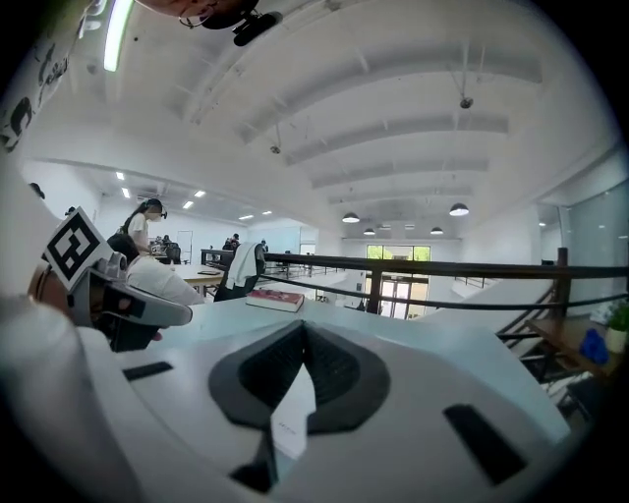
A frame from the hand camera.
Prompt: Tell me how far into the scene the point at (x=239, y=164) sits, measured from the camera. Roughly is fine.
Response: 10 ft

Prompt: Please tell me the depth of the point at (x=429, y=197) as seen from the camera. Roughly is fine.
Response: 15 ft

Prompt: What's the distance between the point at (x=229, y=193) and the point at (x=327, y=113)? Roughly is fine.
Response: 9 ft

Prompt: does the point at (x=300, y=148) exceed 30 ft in distance from the camera
Return a boolean.
Response: false

Prompt: How far off is the point at (x=327, y=113) from whoever took this picture? Roughly is fine.
Response: 8 ft

Prompt: Check which of the point at (x=193, y=179) and the point at (x=439, y=224) is farther from the camera.
Response: the point at (x=439, y=224)

Prompt: camera to the point at (x=229, y=193) distance pls
Roughly is fine.
Response: 10 ft

Prompt: Between the point at (x=439, y=224) and the point at (x=300, y=148), how far is it? Roughly is fine.
Response: 19 ft

